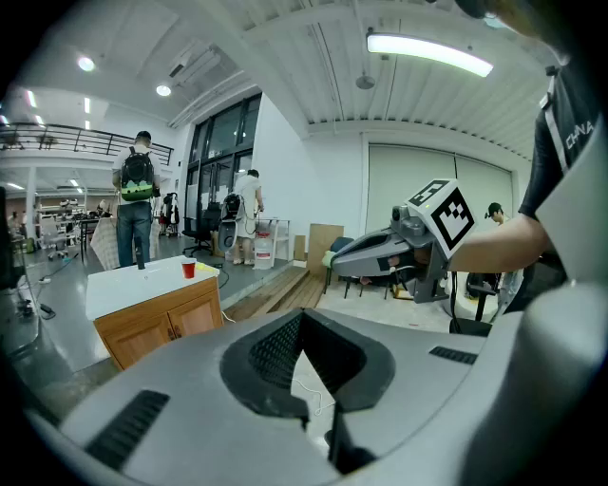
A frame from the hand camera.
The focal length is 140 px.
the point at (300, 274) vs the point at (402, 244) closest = The point at (402, 244).
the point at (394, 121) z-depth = 6.1 feet.
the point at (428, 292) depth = 0.5 feet.
